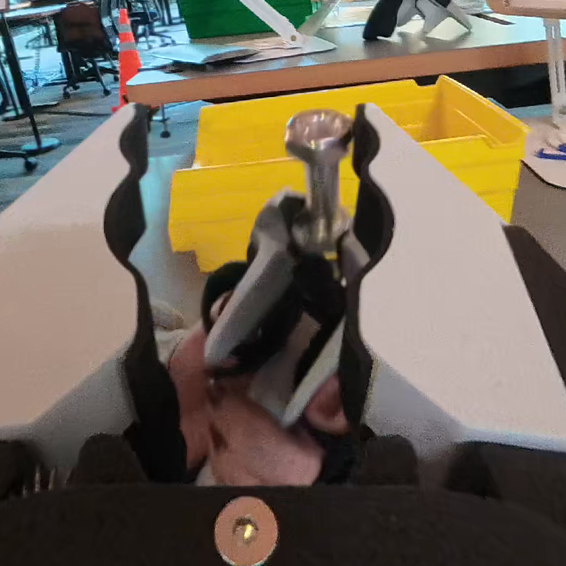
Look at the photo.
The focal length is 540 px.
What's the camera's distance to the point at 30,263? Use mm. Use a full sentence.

The point at 30,263 has a depth from the camera of 85 mm.

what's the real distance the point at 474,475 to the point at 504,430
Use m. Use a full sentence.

The distance from the point at 474,475 to the point at 504,430 is 0.006 m.

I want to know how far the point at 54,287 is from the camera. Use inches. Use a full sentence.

The point at 54,287 is at a depth of 3.2 in.

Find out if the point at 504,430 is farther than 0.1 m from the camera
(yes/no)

no

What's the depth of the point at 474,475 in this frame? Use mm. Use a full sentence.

The estimated depth of the point at 474,475 from the camera is 70 mm.

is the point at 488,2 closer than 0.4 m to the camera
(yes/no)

no

